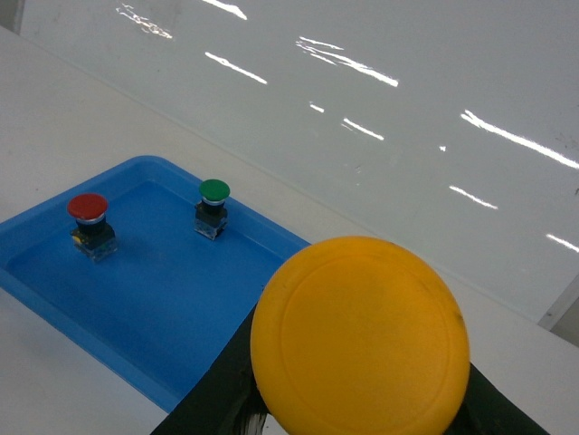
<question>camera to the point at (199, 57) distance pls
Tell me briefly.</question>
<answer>Approximately 25.2 inches.</answer>
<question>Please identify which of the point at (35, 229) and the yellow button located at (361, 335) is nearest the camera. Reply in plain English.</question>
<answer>The yellow button located at (361, 335), by the look of it.</answer>
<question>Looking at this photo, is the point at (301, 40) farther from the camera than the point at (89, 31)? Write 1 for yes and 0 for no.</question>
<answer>0</answer>
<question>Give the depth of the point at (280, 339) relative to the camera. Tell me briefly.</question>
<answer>Approximately 2.6 inches.</answer>
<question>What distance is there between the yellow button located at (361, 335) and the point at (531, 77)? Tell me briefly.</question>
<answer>That's roughly 22.2 inches.</answer>
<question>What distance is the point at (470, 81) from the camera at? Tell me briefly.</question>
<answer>Around 19.9 inches.</answer>
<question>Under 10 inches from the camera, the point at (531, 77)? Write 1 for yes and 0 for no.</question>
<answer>0</answer>
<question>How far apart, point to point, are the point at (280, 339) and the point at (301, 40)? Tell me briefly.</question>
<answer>Approximately 23.5 inches.</answer>
